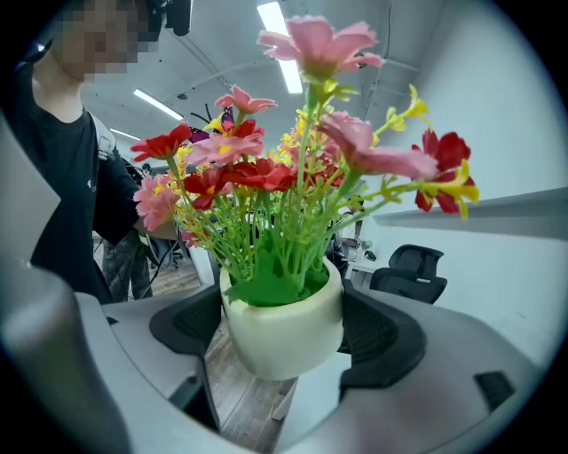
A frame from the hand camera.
(1) Between the point at (390, 262) and the point at (405, 219), which is nearer the lens? Use a full sentence.
Solution: Between the point at (405, 219) and the point at (390, 262), the one more in the foreground is the point at (390, 262).
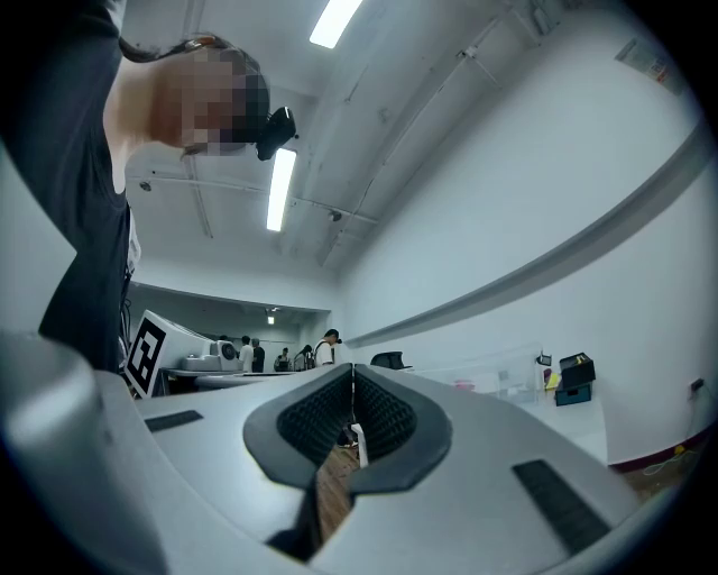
(2) Between the point at (370, 291) and the point at (513, 264), which is nearer the lens? Use a full sentence.
Solution: Between the point at (513, 264) and the point at (370, 291), the one more in the foreground is the point at (513, 264).
